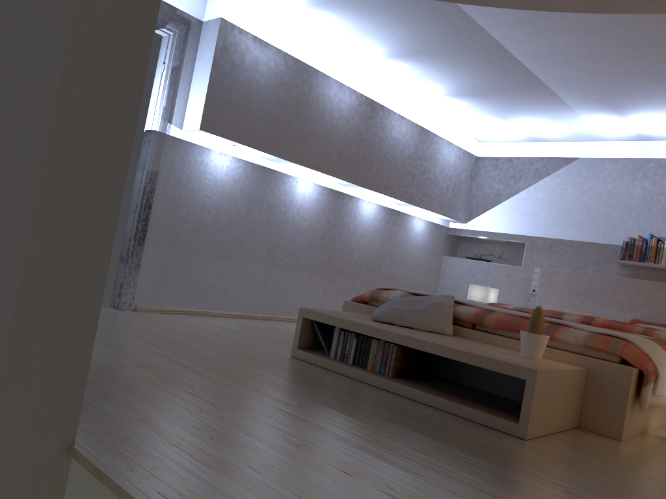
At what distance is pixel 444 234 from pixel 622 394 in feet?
14.2

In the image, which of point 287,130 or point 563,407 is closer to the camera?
point 563,407

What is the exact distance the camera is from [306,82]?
15.9ft

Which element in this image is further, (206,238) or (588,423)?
(206,238)

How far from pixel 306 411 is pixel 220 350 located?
3.65ft

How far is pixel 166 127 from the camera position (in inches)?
165

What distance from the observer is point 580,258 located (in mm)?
6030

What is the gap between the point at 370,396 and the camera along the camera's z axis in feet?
9.14

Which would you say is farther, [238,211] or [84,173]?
[238,211]

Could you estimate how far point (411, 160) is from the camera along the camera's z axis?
6038 mm

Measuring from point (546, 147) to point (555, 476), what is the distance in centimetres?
508

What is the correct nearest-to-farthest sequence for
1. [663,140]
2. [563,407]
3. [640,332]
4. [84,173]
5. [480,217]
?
[84,173] → [563,407] → [640,332] → [663,140] → [480,217]

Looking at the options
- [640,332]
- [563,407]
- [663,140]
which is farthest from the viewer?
[663,140]

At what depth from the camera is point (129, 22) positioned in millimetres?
1512

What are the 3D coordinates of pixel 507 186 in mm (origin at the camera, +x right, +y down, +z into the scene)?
(2026, -728, 6693)

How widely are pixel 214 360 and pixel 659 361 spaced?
2309 millimetres

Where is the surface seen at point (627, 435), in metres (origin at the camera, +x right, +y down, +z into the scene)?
(1.47, 0.93, 2.87)

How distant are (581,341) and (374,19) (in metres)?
2.61

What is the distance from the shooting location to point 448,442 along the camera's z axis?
223 centimetres

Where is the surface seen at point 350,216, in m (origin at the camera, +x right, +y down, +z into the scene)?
(0.18, -0.34, 5.78)

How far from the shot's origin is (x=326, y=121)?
5.06 m

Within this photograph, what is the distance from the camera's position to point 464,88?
206 inches

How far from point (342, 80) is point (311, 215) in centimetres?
125
